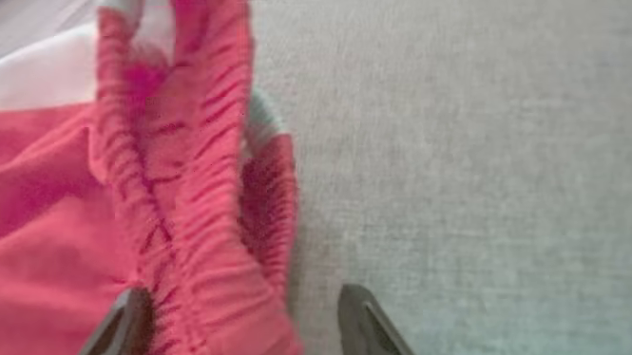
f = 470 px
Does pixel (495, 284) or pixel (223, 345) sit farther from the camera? Pixel (495, 284), I'd say.
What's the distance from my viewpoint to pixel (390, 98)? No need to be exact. Pixel (390, 98) sits about 6 inches away.
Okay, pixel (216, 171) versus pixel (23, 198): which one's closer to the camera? I'd say pixel (216, 171).
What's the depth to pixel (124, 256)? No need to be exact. About 4 inches.
